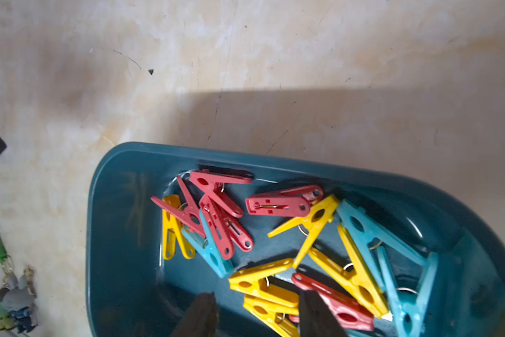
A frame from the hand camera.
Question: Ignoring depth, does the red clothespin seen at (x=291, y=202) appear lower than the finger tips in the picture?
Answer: No.

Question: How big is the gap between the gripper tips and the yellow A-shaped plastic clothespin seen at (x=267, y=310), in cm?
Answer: Approx. 9.6cm.

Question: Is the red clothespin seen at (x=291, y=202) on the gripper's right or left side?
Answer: Right.

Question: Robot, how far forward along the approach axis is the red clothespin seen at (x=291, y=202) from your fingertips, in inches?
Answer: Approx. 3.0in.

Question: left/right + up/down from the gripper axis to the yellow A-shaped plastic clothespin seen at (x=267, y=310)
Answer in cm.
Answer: Right 1.0cm, then down 7.7cm.

